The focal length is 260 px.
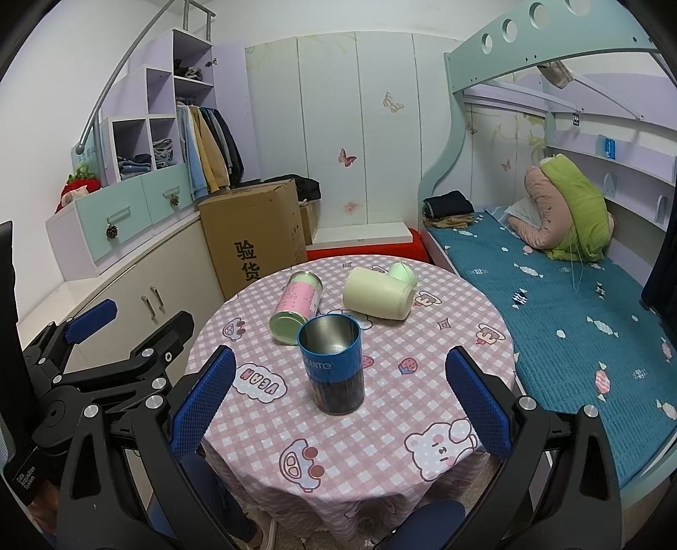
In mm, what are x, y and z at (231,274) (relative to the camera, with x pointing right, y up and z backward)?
(-559, 2, -1292)

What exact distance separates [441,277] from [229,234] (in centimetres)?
100.6

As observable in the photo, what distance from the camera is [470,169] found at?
1589mm

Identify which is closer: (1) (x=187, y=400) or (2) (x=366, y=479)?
(1) (x=187, y=400)

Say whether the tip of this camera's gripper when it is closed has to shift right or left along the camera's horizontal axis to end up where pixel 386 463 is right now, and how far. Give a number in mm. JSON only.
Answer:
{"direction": "right", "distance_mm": 50}

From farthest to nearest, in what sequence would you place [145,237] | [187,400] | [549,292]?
1. [145,237]
2. [549,292]
3. [187,400]

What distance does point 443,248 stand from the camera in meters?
1.333

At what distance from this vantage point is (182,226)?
1.029m

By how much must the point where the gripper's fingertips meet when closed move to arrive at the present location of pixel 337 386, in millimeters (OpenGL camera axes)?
(-1, -80, -128)

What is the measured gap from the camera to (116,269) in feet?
2.191

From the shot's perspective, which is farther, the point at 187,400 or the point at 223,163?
the point at 223,163

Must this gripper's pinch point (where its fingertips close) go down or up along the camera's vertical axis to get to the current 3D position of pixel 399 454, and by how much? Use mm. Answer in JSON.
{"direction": "down", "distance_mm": 157}

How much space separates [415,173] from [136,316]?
178.2 cm

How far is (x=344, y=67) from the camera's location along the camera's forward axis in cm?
132.5

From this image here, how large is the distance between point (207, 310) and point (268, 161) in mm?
1084

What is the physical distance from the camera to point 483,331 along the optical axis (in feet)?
1.224

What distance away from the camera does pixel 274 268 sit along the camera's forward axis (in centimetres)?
125.8

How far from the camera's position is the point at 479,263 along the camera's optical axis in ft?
3.671

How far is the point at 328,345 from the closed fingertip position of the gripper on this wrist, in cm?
16.0

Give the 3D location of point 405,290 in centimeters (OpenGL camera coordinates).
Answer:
(10.6, -2.5, -40.1)

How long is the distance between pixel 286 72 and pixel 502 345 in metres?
1.881

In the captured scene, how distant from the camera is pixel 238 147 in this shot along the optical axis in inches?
60.43

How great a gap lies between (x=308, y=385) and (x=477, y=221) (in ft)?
5.479

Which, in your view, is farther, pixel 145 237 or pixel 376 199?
pixel 376 199

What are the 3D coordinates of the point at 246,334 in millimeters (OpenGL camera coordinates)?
(-165, -107, -442)

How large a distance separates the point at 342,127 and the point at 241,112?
701 millimetres

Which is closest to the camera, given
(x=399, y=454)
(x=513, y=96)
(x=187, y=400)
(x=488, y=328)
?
(x=187, y=400)
